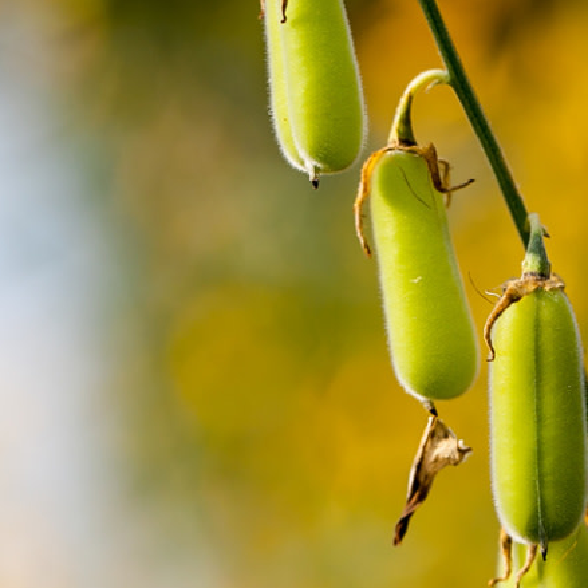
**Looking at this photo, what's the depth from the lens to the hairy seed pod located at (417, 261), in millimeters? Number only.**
215

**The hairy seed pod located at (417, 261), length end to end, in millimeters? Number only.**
39

